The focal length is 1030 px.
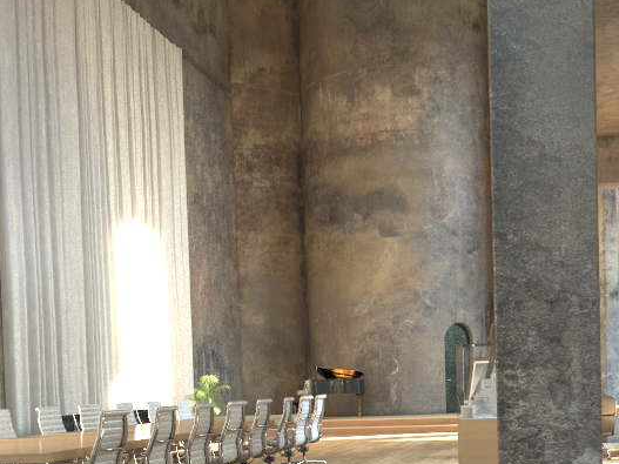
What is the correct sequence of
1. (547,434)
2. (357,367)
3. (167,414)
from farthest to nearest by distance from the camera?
(357,367), (167,414), (547,434)

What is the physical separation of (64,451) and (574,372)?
384 centimetres

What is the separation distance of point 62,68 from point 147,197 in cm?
372

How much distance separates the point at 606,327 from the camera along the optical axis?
17.6 metres

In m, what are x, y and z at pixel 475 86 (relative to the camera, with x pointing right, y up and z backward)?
(4.22, 3.61, -27.56)

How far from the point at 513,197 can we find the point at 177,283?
18.4 m

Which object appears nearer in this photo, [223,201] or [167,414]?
[167,414]

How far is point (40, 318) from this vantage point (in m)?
16.7

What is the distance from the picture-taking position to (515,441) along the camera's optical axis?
175 inches

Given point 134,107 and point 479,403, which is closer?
point 134,107

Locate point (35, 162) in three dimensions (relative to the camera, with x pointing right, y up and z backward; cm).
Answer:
(-441, 108, -1727)

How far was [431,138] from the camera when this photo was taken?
2667cm

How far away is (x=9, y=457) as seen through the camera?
670 cm

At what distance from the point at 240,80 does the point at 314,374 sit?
7.85 m

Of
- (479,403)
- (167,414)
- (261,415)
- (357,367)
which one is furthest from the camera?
(357,367)

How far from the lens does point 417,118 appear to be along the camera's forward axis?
87.5 ft

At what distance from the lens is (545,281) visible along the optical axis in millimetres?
4522

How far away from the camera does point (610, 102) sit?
10.7 metres

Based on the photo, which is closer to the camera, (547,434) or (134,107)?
(547,434)

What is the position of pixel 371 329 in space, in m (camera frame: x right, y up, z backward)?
(1.57, -2.43, -26.09)

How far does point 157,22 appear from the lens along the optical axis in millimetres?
23461

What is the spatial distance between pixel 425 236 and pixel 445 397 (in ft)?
13.3

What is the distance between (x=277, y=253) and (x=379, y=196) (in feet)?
10.8
